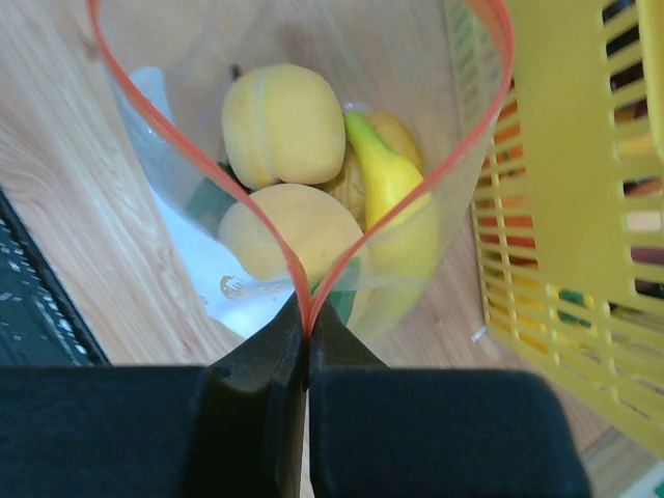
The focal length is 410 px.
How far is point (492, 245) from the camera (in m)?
0.330
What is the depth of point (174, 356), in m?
0.339
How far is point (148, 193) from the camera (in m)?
0.334
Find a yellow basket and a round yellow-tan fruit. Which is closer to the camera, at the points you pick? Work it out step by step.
Yellow basket: pixel (568, 201), depth: about 22.7 cm
Round yellow-tan fruit: pixel (282, 118), depth: about 18.6 cm
Comparison: 18.6 < 22.7
Closer to the camera: round yellow-tan fruit
